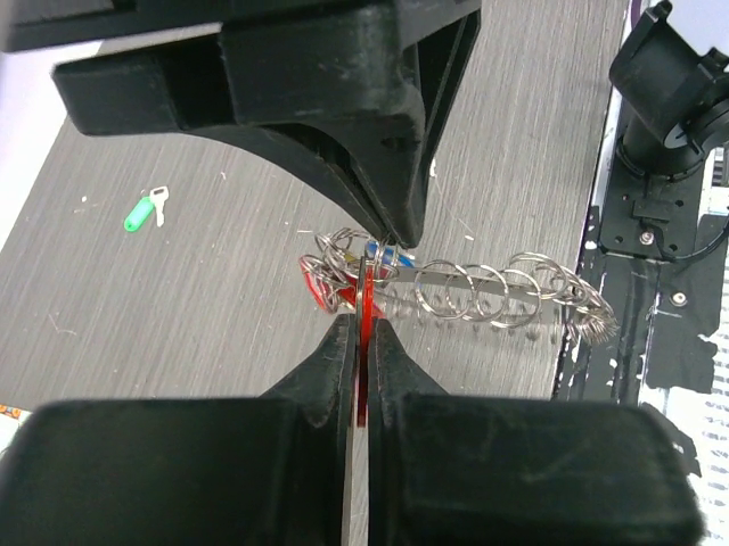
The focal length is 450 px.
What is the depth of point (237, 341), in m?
0.460
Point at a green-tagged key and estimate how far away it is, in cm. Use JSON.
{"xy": [140, 213], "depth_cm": 54.5}
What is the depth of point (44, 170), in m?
0.622
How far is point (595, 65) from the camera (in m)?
0.437
